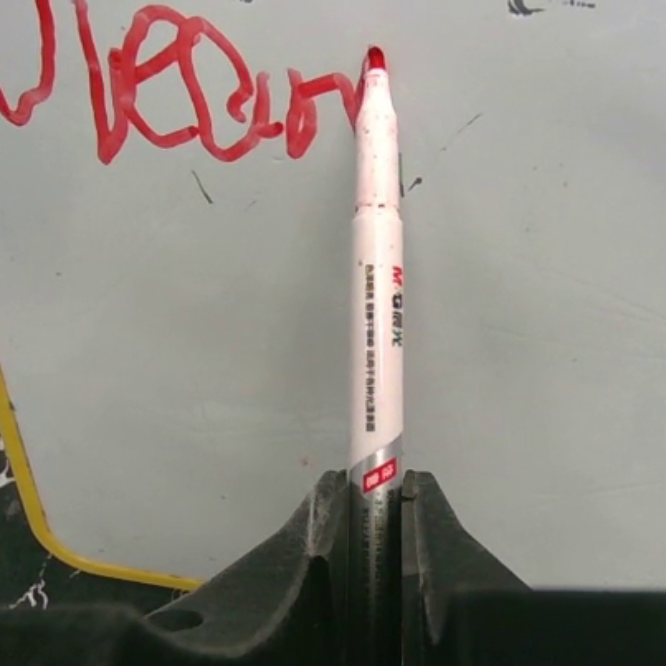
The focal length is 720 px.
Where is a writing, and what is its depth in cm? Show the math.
Pixel: (118, 73)
Opposite edges: (87, 81), (347, 78)
Apparent size = √((347 - 87)² + (81 - 78)²) = 260 px
Actual size ≈ 5.4 cm
Distance from the camera = focal length · actual size / apparent size = 720 · 5.4 / 260 = 15.0 cm
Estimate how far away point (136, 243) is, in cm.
16.7
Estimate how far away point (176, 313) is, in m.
0.18
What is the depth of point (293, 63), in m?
0.14
